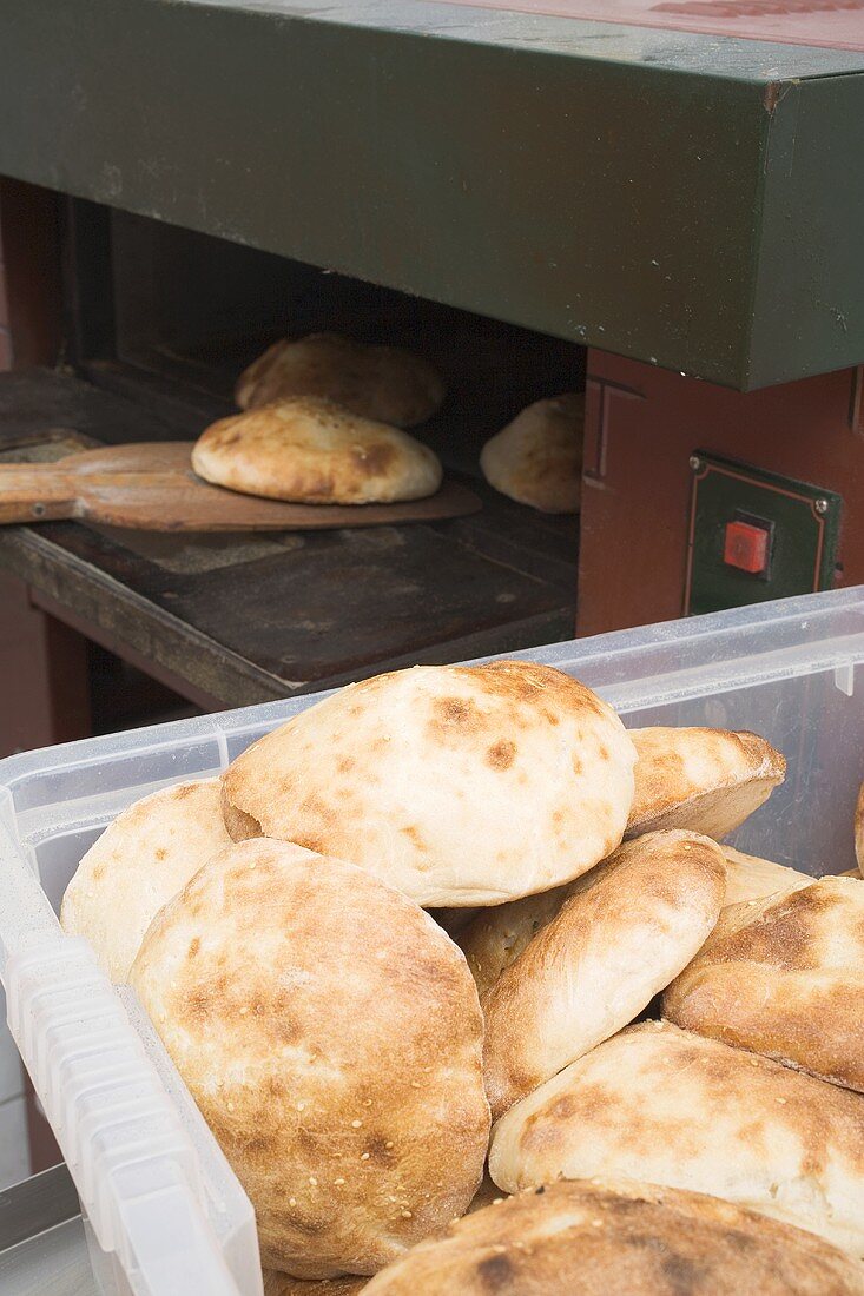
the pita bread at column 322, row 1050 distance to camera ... 0.944 meters
